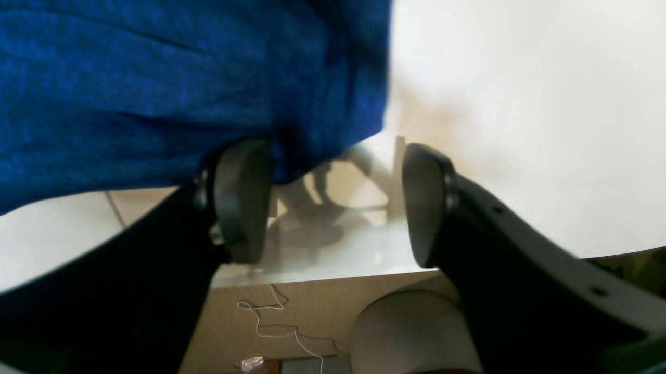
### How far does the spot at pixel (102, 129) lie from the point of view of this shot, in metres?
Approximately 0.111 metres.

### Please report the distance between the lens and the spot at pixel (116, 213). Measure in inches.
5.3 inches, roughly.

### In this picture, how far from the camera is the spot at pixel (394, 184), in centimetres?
About 14.3 centimetres.

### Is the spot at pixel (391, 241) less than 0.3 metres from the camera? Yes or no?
yes

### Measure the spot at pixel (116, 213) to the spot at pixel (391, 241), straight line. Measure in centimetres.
Around 14.0 centimetres, point to point.

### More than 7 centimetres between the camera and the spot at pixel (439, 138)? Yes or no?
yes

